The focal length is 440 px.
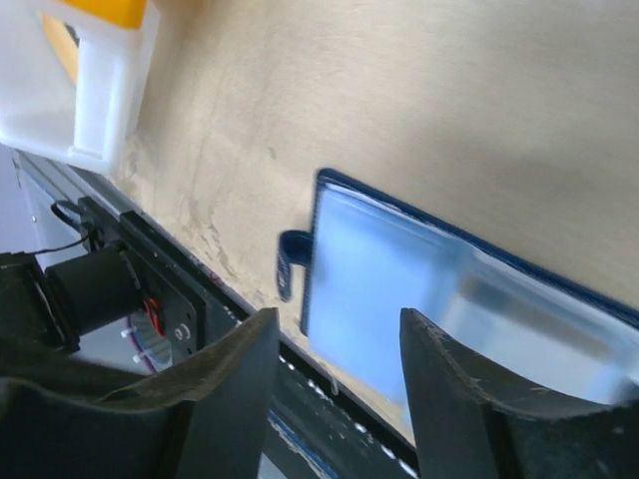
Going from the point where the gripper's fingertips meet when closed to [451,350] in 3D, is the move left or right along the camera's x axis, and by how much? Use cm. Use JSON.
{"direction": "right", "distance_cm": 2.5}

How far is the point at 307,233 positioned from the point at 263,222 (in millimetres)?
38

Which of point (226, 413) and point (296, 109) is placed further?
point (296, 109)

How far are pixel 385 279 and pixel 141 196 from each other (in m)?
0.247

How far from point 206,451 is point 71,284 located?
32.3 centimetres

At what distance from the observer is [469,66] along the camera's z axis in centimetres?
14.3

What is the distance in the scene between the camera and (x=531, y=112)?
0.134m

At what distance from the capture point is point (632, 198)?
12.2 centimetres

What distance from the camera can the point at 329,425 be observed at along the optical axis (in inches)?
10.65

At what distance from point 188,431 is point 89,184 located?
42.4 centimetres

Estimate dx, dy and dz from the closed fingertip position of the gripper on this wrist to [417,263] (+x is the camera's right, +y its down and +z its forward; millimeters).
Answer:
(34, -18, 27)

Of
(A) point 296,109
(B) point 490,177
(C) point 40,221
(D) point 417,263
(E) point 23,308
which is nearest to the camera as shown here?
(B) point 490,177

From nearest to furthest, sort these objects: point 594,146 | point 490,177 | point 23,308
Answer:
point 594,146, point 490,177, point 23,308

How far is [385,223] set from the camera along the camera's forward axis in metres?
0.179

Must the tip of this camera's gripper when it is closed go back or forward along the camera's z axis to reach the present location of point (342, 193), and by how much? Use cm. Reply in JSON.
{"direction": "forward", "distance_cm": 4.5}

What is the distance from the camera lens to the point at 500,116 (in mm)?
141

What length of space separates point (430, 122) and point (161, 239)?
26.7 cm

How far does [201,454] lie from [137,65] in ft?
0.732

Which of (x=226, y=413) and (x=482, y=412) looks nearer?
(x=482, y=412)

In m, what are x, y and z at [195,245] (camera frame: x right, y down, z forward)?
(-0.091, 0.005, 0.323)

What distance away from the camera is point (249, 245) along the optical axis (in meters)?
0.272

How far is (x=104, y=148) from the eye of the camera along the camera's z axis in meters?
0.282

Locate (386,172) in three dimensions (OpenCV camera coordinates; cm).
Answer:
(2.8, -2.8, 18.1)

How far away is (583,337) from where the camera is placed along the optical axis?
0.471 feet

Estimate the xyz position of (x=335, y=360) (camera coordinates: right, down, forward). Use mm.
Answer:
(9, 65, 232)

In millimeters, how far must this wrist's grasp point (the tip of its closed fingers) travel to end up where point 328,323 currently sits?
79

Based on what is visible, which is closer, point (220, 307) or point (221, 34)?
point (221, 34)
